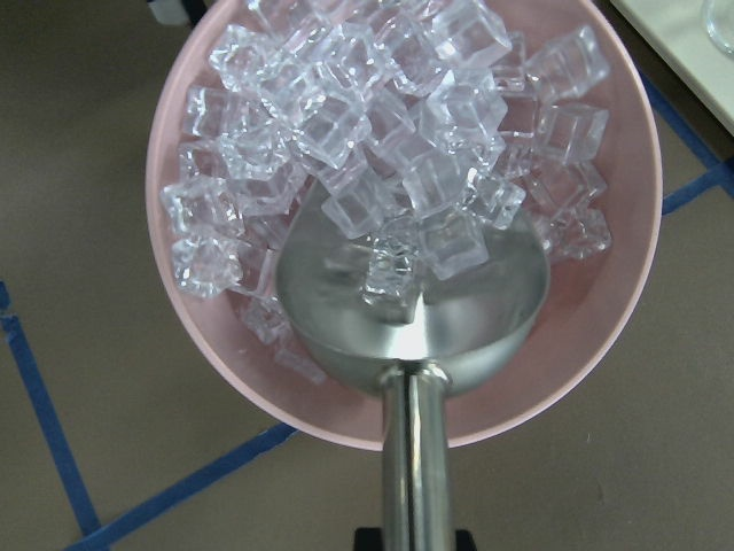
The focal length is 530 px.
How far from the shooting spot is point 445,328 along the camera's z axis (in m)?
0.164

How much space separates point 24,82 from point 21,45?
1.20 inches

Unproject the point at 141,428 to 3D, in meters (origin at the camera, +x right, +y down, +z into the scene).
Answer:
(-0.123, 0.084, 0.287)

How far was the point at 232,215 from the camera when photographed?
0.217 meters

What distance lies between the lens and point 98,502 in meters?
0.278

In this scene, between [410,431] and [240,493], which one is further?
[240,493]

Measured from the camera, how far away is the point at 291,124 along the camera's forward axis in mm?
211

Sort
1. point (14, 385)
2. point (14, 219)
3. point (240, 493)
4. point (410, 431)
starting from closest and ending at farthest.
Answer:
point (410, 431) → point (240, 493) → point (14, 385) → point (14, 219)

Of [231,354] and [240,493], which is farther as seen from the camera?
[240,493]

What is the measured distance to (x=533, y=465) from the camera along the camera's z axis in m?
0.273

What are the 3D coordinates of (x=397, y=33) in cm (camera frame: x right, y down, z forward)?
(1.2, -9.6, 21.2)

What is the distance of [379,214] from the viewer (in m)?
0.198

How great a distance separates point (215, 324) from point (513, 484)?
0.172 m

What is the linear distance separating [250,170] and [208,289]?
5.1 centimetres

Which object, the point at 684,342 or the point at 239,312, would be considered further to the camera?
the point at 684,342

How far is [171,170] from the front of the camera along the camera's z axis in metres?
0.205

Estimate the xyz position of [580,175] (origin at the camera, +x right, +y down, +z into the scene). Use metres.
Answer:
(0.093, -0.043, 0.231)

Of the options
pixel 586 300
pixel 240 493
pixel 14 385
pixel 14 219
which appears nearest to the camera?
pixel 586 300

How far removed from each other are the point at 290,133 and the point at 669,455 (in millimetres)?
245

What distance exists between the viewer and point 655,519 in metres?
0.263

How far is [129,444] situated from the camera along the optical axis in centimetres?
28.5

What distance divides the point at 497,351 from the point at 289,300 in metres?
0.069

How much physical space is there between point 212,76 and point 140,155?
14.9 cm
